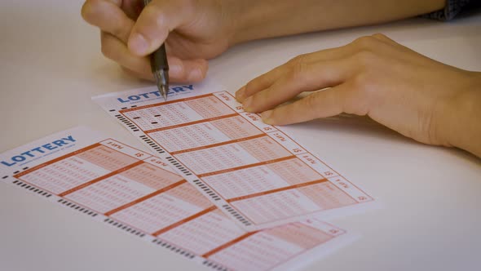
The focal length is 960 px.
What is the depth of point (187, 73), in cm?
66.1
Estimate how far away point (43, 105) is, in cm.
63.9
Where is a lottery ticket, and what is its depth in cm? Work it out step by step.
Pixel: (235, 156)
Endpoints: (95, 97), (369, 207)
Span in pixels = sqrt((369 - 95)**2 + (207 - 97)**2) = 295 px
Actual span ~ 17.5 cm
Depth = focal length * actual span / span in pixels = 960 * 17.5 / 295 = 56.9 cm
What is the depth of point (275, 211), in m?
0.520
